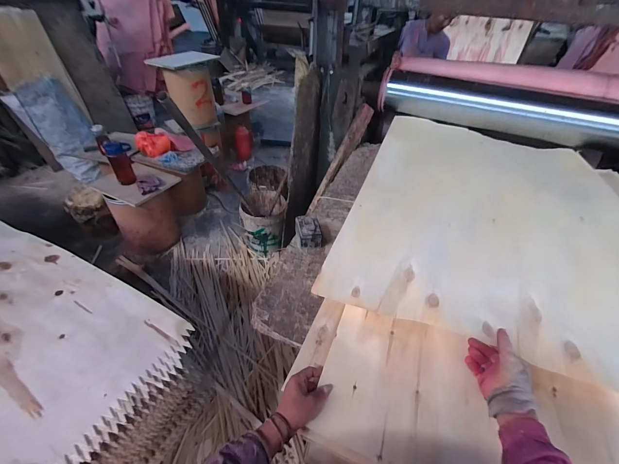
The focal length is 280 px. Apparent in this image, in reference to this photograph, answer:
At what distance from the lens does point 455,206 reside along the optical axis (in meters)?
0.90

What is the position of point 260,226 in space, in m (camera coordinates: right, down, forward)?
(-0.319, -0.036, 1.791)

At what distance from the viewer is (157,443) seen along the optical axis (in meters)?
0.80

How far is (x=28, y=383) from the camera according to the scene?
2.071 feet

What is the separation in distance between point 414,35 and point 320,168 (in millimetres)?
1531

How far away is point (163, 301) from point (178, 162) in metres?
1.01

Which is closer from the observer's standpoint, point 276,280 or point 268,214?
point 276,280

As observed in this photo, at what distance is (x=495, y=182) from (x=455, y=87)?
2.207 feet

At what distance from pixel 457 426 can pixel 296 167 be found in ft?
4.46

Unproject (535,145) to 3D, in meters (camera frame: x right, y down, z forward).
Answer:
(1.118, -0.430, 1.371)

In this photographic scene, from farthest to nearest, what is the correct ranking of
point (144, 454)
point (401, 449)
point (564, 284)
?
1. point (144, 454)
2. point (564, 284)
3. point (401, 449)

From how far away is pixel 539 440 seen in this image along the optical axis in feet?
1.25

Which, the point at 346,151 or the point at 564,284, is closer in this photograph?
the point at 564,284

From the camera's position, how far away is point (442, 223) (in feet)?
2.75

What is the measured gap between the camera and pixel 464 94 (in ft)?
4.48

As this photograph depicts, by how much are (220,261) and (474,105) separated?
173.5cm

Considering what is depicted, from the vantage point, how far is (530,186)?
3.179 feet

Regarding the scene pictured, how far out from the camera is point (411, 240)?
765 mm

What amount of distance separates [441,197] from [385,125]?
948mm

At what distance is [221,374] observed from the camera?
1.31 m

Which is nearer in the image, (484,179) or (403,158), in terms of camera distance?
(484,179)

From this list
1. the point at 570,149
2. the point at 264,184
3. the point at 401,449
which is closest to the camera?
the point at 401,449

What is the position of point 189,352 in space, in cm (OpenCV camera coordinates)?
(-59.4, 59.6, 137.2)
